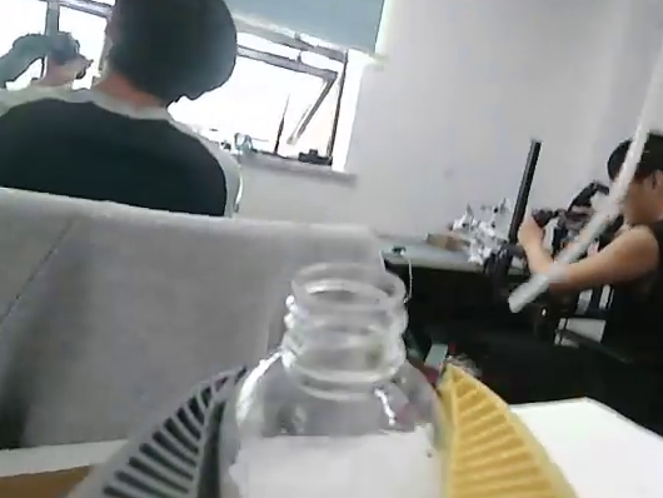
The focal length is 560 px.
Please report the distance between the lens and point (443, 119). approx. 2.56 m
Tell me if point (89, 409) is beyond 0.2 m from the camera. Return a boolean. true
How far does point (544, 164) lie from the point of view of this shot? approx. 2.85 m
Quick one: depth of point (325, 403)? approx. 0.10 m
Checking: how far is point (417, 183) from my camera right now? approx. 2.57 m
